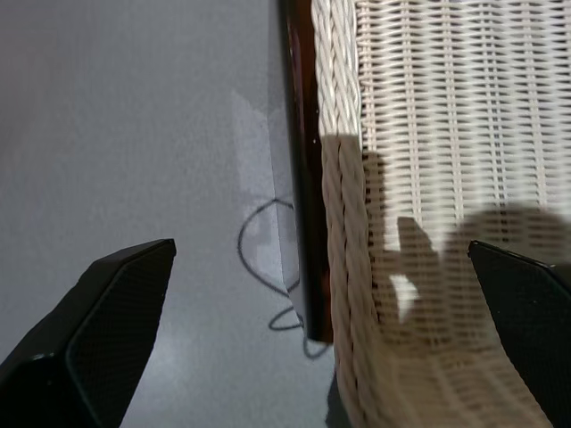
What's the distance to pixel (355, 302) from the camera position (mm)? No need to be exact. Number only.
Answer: 155
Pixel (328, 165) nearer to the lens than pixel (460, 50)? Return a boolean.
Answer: true
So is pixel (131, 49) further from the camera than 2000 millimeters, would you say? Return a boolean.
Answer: false
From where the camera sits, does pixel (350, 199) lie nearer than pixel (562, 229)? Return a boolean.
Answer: true
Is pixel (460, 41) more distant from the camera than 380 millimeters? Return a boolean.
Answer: false
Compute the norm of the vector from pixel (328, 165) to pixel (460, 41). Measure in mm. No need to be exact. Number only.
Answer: 138
